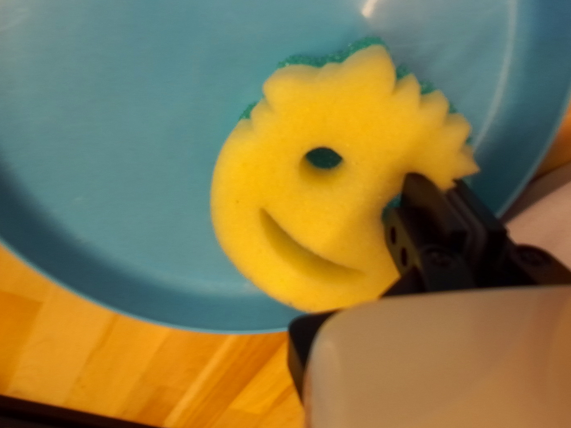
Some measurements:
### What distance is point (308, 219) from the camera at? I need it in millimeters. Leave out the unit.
156

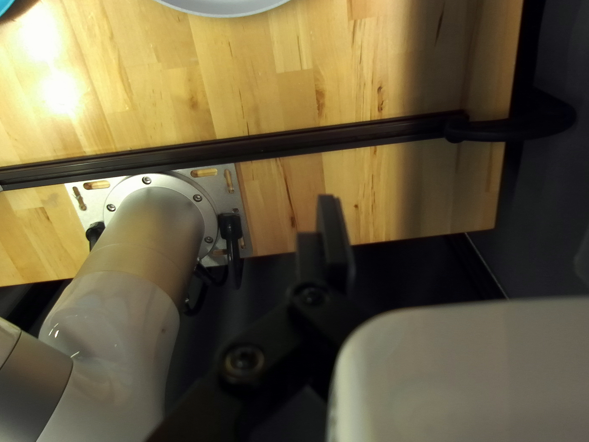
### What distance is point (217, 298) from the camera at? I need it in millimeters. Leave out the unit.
565

